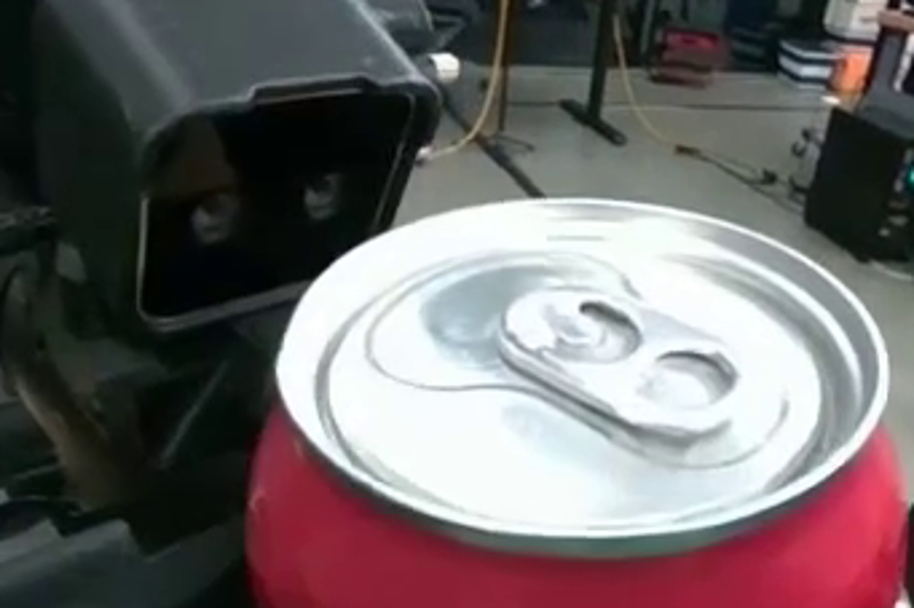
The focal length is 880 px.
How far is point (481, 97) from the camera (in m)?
4.423
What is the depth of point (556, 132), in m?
4.228
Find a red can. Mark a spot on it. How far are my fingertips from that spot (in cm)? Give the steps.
Where the fingertips would meet: at (626, 549), depth ≈ 10.9 cm
Red can: at (577, 518), depth ≈ 6.4 cm
Ahead = object depth − fingertip depth = 6.4 − 10.9 = -4.5 cm
Right of the fingertips ≈ -0.8 cm
Down from the fingertips ≈ -1.0 cm
Straight-line distance = √(ahead² + right² + down²) = √((-4.5)² + (-0.8)² + (-1.0)²) = 4.7 cm
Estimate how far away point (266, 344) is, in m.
0.142
